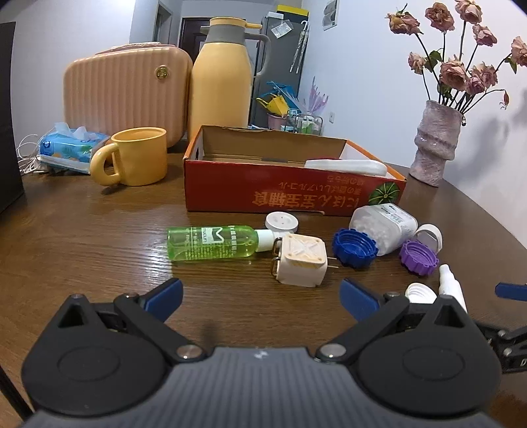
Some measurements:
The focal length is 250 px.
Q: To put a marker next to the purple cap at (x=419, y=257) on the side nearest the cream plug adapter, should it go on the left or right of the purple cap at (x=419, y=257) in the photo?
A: left
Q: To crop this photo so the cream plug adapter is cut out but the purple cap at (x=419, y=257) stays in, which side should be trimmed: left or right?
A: left
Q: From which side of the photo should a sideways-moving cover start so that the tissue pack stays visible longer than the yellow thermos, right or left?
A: right
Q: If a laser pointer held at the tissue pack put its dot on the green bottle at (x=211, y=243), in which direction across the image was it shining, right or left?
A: right
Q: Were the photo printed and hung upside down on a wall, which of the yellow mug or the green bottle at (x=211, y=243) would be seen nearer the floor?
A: the yellow mug
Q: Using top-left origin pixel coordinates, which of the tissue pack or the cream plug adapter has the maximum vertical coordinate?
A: the cream plug adapter
